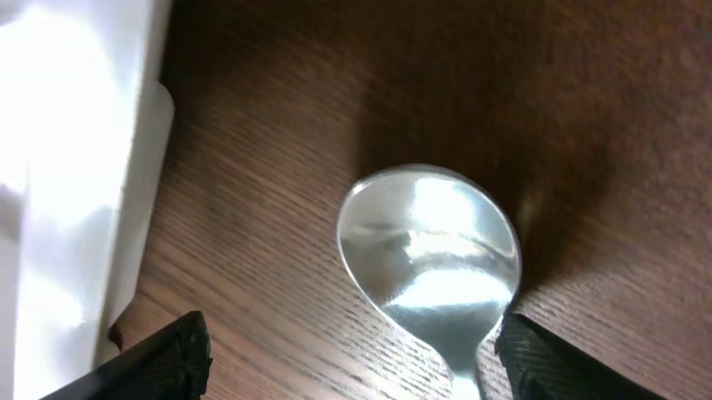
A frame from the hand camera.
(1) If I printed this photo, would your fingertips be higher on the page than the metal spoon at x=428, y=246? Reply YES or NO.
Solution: NO
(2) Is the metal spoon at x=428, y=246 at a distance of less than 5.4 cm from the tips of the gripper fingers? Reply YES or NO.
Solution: YES
